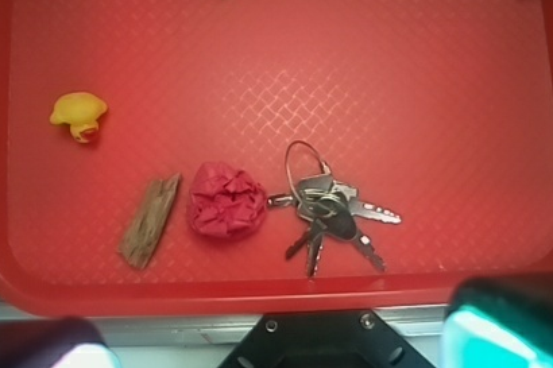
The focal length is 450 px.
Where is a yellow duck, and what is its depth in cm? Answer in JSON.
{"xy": [80, 115], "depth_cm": 27.9}
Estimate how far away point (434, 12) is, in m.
0.307
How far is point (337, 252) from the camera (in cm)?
29.0
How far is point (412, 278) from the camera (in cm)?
28.7
